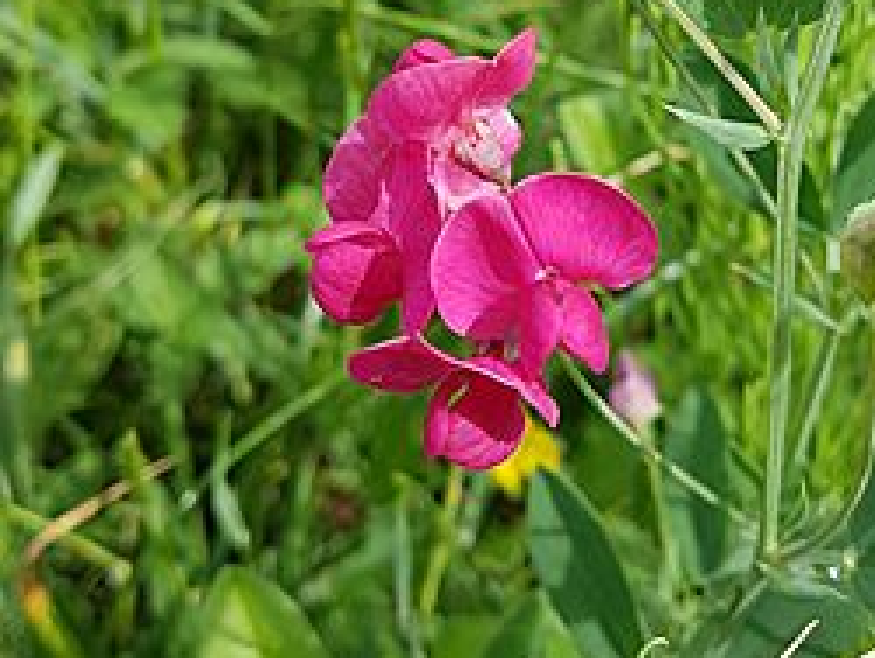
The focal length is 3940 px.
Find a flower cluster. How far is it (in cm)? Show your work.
Location: (470, 250)
Opposite edges: (425, 40), (516, 449)
Span in pixels = sqrt((516 - 425)^2 + (449 - 40)^2) = 419 px
Real span ≈ 3.2 cm
Distance = focal length * real span / span in pixels = 3940 * 3.2 / 419 = 30.1 cm
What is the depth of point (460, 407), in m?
0.300
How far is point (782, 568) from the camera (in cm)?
32.8
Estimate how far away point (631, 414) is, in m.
0.382
